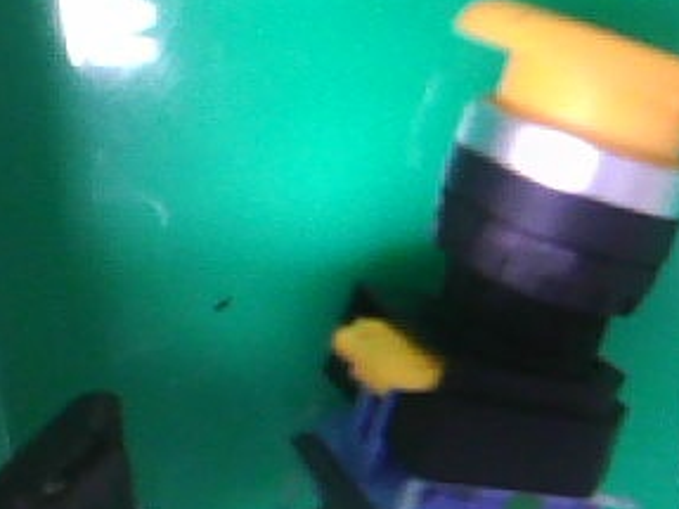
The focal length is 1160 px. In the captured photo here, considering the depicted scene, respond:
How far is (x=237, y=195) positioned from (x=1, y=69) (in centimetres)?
3.5

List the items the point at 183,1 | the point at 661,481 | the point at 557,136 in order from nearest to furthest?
the point at 557,136 < the point at 183,1 < the point at 661,481

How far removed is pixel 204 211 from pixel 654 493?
7.8 centimetres

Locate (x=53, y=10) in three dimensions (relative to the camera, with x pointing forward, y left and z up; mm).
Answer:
(152, 37, 32)

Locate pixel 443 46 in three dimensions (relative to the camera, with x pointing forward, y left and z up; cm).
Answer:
(15.7, -1.4, 2.8)

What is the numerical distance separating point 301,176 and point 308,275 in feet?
0.046

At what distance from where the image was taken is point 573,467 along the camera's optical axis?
0.130 meters

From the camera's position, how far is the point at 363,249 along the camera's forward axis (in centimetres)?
16.3

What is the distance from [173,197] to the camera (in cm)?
16.0

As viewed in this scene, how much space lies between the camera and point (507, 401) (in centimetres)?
12.8

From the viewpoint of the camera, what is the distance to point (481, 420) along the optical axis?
127 mm

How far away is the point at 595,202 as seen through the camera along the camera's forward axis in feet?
0.403

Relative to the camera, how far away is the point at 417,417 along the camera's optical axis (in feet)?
0.415

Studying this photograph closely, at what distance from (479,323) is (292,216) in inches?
1.56

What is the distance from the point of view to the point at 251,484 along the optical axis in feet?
0.559

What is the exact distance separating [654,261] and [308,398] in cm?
5.8

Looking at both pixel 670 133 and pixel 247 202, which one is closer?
pixel 670 133

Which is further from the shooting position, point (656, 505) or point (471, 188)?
point (656, 505)

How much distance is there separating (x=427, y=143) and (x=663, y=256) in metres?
0.041

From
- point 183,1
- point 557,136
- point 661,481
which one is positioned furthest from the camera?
point 661,481

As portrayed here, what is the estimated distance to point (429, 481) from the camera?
128mm

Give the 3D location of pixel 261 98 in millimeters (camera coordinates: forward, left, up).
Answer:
(157, 11, 21)

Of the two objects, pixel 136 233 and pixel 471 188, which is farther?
pixel 136 233
